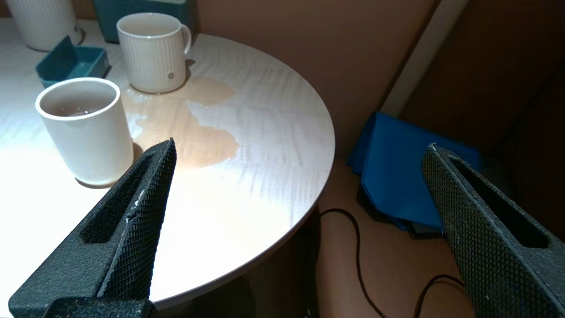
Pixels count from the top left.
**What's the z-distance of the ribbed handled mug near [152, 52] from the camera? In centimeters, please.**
roughly 44.7 cm

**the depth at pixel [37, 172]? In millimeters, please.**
roughly 355 mm

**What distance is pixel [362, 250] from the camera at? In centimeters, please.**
roughly 64.1 cm

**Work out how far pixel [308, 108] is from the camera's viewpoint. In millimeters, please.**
roughly 511 mm

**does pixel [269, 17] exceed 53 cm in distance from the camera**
yes

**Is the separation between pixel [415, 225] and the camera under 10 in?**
no

